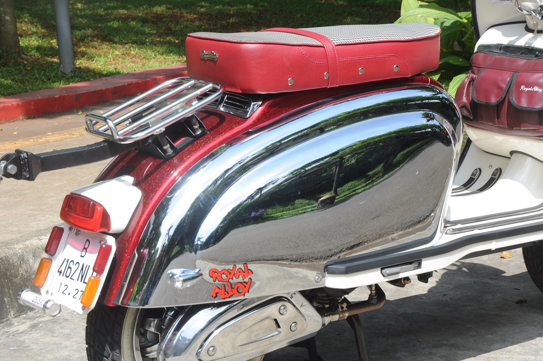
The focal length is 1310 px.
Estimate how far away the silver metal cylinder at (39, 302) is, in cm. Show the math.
Edge pixels: (18, 293), (60, 311)
Physical size ≈ 9.1 cm
Size in the image = √((60 - 18)² + (311 - 293)²) = 46 px
Distance = focal length · physical size / size in the image = 1310 · 9.1 / 46 = 259.2 cm
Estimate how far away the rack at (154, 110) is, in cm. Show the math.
Edge pixels: (95, 135), (218, 85)
Physical size ≈ 27.2 cm
Size in the image = √((218 - 95)² + (135 - 85)²) = 133 px
Distance = focal length · physical size / size in the image = 1310 · 27.2 / 133 = 267.9 cm
